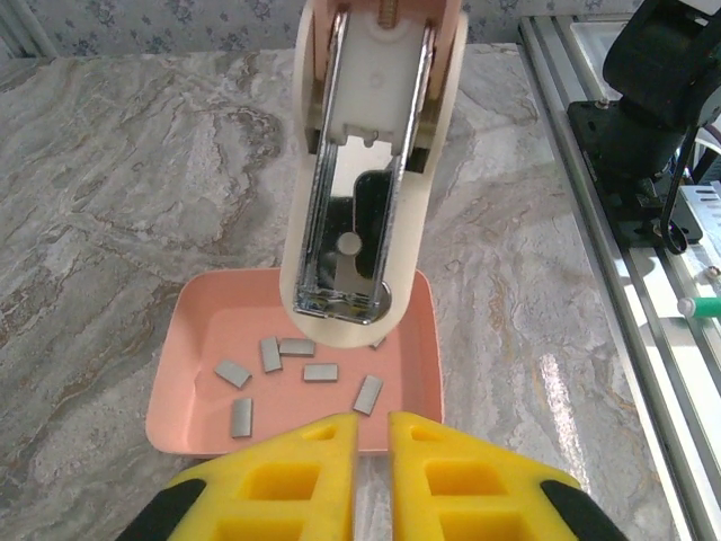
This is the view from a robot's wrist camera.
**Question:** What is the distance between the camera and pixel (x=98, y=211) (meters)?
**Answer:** 0.432 meters.

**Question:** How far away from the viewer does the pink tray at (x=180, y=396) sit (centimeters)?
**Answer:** Approximately 30.5 centimeters.

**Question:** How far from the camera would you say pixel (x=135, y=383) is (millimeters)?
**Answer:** About 327 millimeters from the camera.

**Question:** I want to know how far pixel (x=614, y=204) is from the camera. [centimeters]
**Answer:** About 39.9 centimeters.

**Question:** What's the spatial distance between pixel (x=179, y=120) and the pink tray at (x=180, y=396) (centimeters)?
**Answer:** Estimated: 34.8 centimeters.

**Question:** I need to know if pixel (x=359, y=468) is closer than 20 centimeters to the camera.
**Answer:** No.

